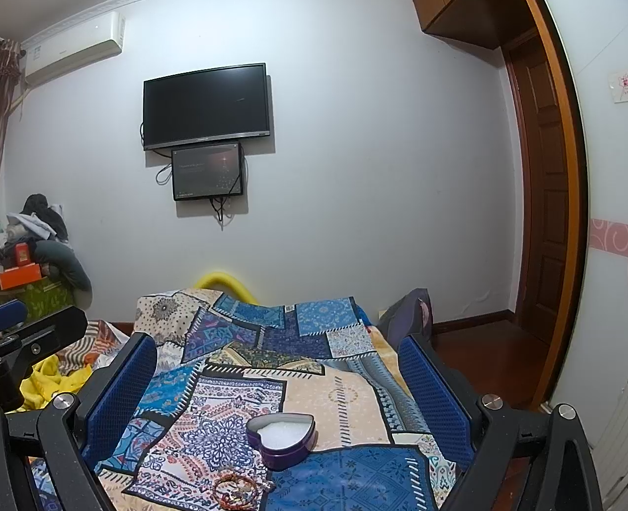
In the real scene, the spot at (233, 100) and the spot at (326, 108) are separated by 0.53 m, point to point.
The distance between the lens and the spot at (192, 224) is 1.64 m.
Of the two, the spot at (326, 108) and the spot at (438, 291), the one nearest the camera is the spot at (326, 108).
